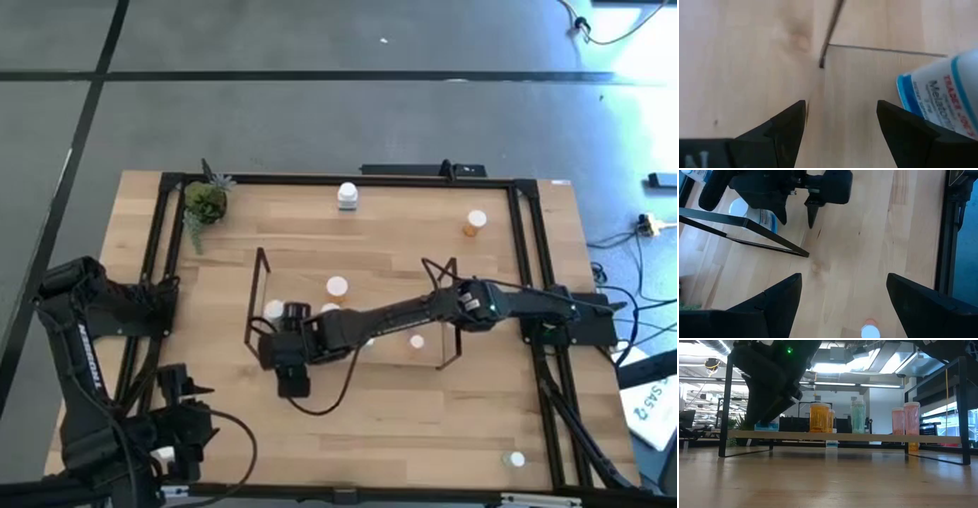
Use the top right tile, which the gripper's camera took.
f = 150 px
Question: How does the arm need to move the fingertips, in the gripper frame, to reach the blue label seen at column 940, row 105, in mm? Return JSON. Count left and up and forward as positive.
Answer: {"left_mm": -50, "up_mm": 17, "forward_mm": -25}

